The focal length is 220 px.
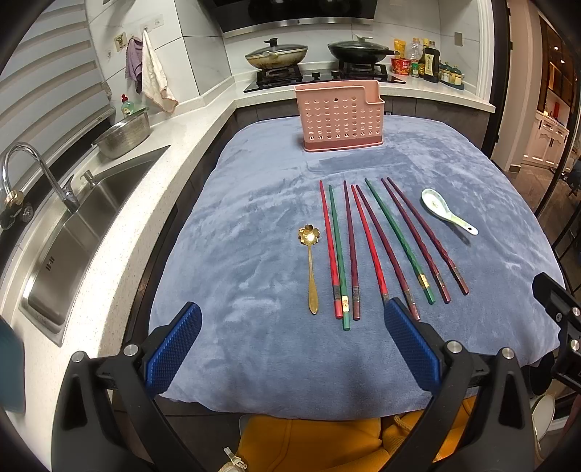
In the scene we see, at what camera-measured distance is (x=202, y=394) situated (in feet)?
0.61

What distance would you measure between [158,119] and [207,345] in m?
1.02

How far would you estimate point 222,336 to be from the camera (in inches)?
9.11

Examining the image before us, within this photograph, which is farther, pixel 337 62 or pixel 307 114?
pixel 337 62

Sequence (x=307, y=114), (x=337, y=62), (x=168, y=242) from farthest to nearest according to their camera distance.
(x=337, y=62), (x=307, y=114), (x=168, y=242)

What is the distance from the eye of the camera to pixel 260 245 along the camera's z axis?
1.010ft

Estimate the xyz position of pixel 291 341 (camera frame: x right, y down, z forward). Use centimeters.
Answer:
(0.1, 11.2, 21.9)

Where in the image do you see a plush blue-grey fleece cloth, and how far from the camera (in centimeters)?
[254, 254], 30.0 centimeters

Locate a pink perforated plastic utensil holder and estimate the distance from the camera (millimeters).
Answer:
[340,118], 408 millimeters

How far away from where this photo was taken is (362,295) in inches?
9.52

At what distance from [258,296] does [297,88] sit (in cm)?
41.4

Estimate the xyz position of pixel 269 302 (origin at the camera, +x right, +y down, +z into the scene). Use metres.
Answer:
(-0.025, 0.079, 0.254)

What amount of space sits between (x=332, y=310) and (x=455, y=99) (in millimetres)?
1114

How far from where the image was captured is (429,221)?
0.29 m

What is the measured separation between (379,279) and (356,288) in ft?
0.10

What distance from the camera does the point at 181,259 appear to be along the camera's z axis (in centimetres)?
31.6

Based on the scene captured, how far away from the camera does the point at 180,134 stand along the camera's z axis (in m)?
0.58

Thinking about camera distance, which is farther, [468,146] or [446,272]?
[468,146]

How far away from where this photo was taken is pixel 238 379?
0.20m

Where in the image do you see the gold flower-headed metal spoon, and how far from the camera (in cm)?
(311, 269), 27.3 cm
